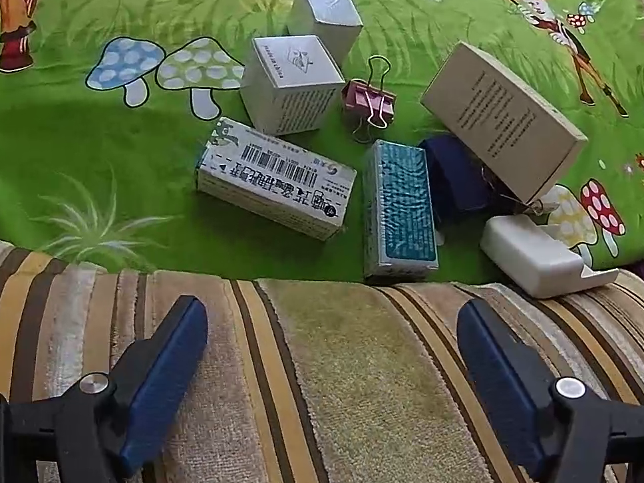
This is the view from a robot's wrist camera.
Query: When you look at this picture and think about how far things are from the camera, which would you say is nearer, the striped towel seen at (338, 398) or the green cartoon cloth seen at (85, 105)? Answer in JSON.
Result: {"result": "striped towel"}
Query: Need the closer of the barcode box seen at (275, 188) and the pink binder clip seen at (369, 103) to the camera. Answer in JSON.
Result: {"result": "barcode box"}
Query: Quick one: depth of the teal box seen at (398, 211)? Measure in cm. Answer in JSON.
Result: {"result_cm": 20.0}
Query: What's the grasp width for the barcode box seen at (275, 188)? Measure in cm. Answer in JSON.
Result: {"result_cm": 3.7}
